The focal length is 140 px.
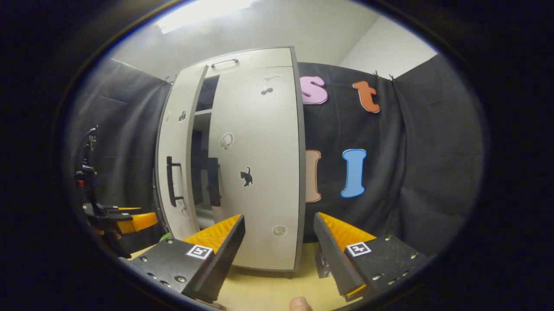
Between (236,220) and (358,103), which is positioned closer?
(236,220)

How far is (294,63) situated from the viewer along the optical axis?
35.9cm

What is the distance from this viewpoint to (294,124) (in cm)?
35.2

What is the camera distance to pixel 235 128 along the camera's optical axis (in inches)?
14.58

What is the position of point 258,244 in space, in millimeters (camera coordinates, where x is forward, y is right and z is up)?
(362, -65, -312)

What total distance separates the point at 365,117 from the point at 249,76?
2.102 ft

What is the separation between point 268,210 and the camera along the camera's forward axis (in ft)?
1.173

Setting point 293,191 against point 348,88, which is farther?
point 348,88

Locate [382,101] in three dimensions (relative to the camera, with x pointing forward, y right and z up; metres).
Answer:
(0.614, 0.648, 0.408)

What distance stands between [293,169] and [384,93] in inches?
34.25

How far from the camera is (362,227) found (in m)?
0.661

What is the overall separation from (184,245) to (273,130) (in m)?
0.337

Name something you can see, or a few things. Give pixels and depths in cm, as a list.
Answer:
- cabinet (255,58): 35.7 cm

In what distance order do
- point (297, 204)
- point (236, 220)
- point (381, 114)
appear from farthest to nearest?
point (381, 114), point (297, 204), point (236, 220)

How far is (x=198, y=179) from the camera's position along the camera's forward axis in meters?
0.666

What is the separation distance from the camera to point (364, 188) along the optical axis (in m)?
0.660

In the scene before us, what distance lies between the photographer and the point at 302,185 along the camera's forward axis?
0.350 metres

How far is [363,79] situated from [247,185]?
96.2cm
